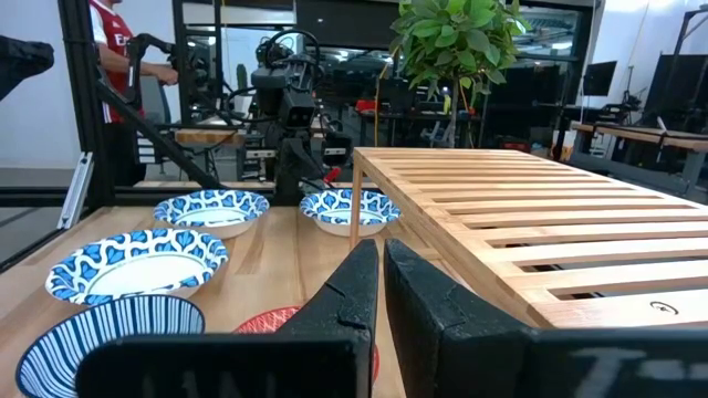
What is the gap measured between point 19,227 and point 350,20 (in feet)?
14.739

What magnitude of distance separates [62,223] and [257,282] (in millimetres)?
393

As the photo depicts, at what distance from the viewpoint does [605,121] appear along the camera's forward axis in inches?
139.42

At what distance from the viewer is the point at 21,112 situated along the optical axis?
3.336 meters

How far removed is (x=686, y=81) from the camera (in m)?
3.299

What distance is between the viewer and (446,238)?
217mm

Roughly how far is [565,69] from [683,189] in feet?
8.375

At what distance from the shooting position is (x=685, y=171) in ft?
8.704

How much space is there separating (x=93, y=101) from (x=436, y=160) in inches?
24.47

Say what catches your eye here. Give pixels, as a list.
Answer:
- person [111,50]

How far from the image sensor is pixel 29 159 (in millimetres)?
3476

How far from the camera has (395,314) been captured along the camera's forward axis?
0.285ft

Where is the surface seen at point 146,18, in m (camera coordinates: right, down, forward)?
(-1.879, -1.639, 3.234)

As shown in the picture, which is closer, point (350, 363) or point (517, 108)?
point (350, 363)

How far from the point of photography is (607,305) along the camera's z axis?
0.491ft

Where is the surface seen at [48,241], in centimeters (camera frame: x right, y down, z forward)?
(-46.9, 6.5, 54.7)

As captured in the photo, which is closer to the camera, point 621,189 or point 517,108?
point 621,189

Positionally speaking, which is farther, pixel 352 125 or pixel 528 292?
pixel 352 125
